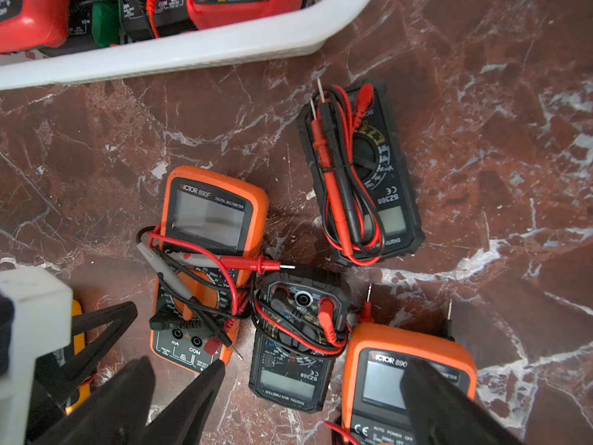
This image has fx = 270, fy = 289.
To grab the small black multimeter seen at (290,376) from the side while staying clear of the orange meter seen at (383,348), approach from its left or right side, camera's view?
Left.

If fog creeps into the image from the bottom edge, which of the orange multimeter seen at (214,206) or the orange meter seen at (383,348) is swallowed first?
The orange meter.

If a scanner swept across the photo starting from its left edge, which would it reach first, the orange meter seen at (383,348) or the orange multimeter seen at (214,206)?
The orange multimeter.

